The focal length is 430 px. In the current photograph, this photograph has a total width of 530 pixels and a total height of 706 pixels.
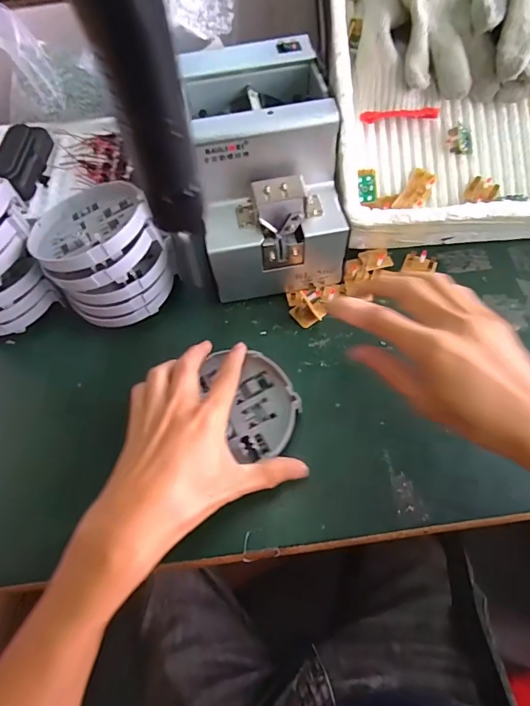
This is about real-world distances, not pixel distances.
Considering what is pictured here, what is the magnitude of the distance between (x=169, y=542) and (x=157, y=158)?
0.219 m

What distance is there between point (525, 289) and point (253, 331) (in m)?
0.267

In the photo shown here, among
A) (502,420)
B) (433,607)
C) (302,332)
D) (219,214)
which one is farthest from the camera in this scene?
(433,607)

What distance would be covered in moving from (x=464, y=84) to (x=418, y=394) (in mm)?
323

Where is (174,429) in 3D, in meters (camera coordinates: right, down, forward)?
(-0.061, 0.051, 0.290)

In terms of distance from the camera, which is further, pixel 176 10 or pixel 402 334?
pixel 176 10

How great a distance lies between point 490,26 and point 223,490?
476mm

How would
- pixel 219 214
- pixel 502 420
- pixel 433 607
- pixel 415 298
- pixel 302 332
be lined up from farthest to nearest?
pixel 433 607, pixel 302 332, pixel 219 214, pixel 415 298, pixel 502 420

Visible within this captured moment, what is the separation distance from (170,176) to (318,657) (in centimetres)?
48.8

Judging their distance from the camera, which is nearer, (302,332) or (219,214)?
(219,214)

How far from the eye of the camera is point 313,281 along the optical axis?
422 millimetres

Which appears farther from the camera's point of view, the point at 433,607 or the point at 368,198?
the point at 433,607

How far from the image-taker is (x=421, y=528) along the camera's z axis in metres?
0.320

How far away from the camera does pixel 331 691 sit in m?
0.430

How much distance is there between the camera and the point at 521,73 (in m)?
0.417

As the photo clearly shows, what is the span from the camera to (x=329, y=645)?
1.532ft

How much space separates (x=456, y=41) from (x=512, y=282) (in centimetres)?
23.7

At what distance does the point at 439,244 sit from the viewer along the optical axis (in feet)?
1.447

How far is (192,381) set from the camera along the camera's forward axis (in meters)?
0.329

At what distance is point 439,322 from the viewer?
276 mm

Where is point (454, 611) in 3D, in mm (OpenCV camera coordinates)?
(215, 292, 485)

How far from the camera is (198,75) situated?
37.0 cm

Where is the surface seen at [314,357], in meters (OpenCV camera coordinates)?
(0.046, 0.004, 0.396)
